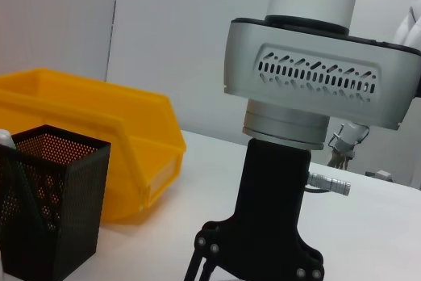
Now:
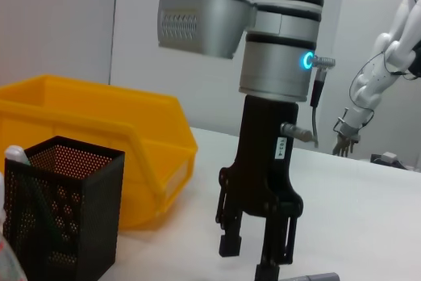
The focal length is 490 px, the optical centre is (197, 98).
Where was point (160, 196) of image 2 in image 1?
[145, 190]
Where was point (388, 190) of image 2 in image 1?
[373, 200]
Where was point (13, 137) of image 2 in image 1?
[3, 125]
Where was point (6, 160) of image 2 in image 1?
out of view
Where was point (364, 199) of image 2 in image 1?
[349, 208]
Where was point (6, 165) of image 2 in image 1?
out of view
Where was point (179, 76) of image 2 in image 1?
[174, 79]
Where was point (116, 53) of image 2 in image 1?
[113, 54]
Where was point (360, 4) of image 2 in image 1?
[360, 22]
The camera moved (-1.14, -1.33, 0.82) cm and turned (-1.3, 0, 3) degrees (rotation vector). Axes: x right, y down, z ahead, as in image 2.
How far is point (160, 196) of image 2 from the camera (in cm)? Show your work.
Same point in image 1: (145, 190)
Lens distortion: small
Corrected for the turn = (145, 190) rotated by (1.3, 0, -3) degrees = (150, 181)
Parallax in y = 181 − 196 = -15 px
Pixels from centre = 181 − 98 = 83 px
Depth = (focal length × move down − pixels from centre × move ahead) / parallax = (490 × (-1.33) − 83 × 0.82) / (-15) = (-651.7 − 68.06) / (-15) = -719.76 / (-15) = 48.0 cm
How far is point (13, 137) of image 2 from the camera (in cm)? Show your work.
Same point in image 1: (3, 125)
Lens distortion: small
Corrected for the turn = (3, 125) rotated by (1.3, 0, -3) degrees = (5, 124)
Parallax in y = 124 − 137 = -13 px
Pixels from centre = 124 − 98 = 26 px
Depth = (focal length × move down − pixels from centre × move ahead) / parallax = (490 × (-1.33) − 26 × 0.82) / (-13) = (-651.7 − 21.32) / (-13) = -673.02 / (-13) = 51.8 cm
